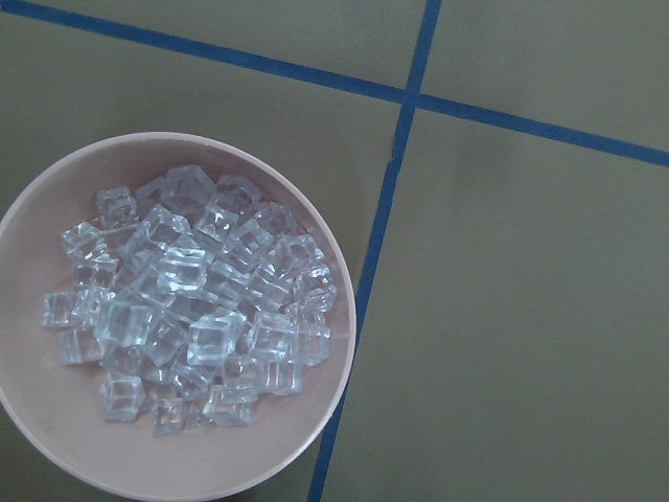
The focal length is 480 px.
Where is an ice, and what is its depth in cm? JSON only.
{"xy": [121, 392], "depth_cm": 30.8}
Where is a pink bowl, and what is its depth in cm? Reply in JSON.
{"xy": [49, 397], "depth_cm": 28.7}
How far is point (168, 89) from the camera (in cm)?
33.7
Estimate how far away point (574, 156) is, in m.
0.34
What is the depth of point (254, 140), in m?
0.34
